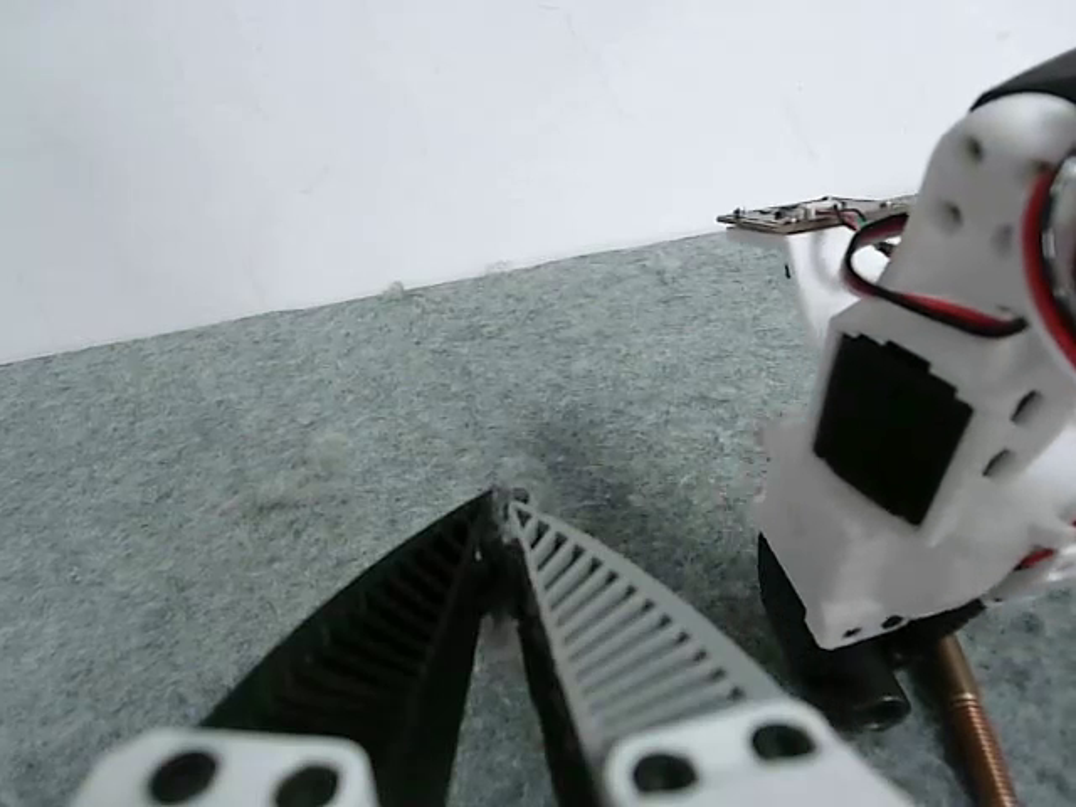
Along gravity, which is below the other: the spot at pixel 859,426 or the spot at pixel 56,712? It's the spot at pixel 56,712.
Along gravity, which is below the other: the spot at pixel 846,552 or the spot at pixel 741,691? The spot at pixel 846,552 is lower.
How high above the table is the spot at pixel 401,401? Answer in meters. Its height is 0.000 m.
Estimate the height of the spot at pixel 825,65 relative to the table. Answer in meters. Its height is 0.086 m.
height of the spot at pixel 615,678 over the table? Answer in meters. It's 0.132 m up.
